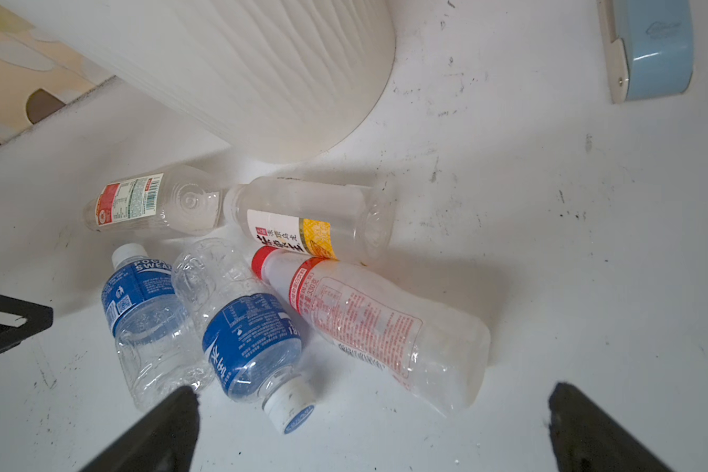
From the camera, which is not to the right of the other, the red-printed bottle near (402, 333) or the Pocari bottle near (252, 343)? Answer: the Pocari bottle
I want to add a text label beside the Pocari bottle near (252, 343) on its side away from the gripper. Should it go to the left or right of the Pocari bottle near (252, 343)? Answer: left
